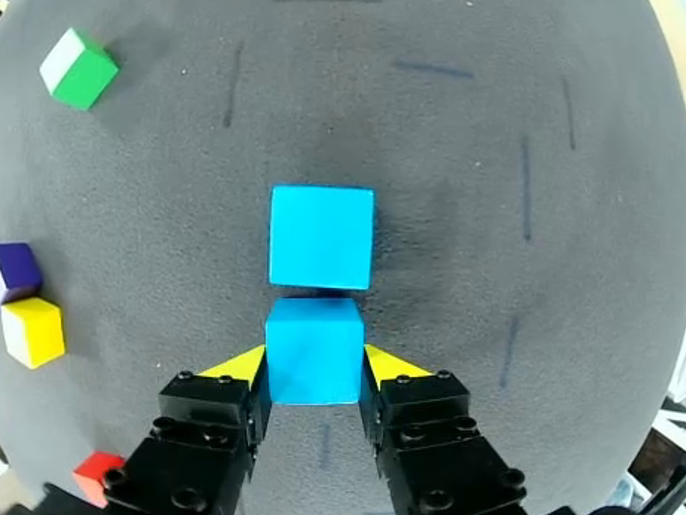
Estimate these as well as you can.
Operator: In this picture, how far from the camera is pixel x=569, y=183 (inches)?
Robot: 4.6 inches.
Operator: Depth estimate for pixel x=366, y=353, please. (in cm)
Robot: 9.7 centimeters.
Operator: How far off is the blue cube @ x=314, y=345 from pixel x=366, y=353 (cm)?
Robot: 1.8 centimeters.
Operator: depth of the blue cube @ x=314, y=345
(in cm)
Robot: 8.9 centimeters.
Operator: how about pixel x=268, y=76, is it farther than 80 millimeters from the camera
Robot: Yes.
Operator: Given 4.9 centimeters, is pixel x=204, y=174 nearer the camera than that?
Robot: No.
